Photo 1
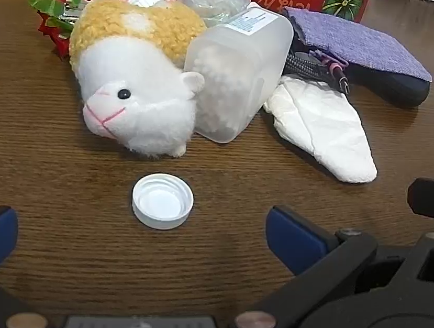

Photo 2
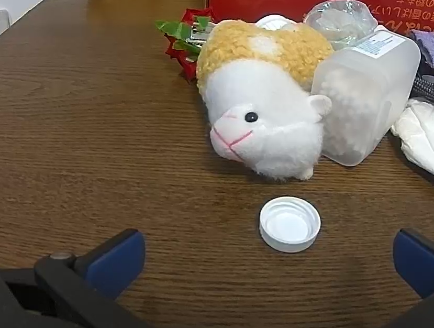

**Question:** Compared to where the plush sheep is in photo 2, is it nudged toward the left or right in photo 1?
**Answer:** Left.

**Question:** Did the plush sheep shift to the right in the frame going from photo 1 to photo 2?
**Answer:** Yes.

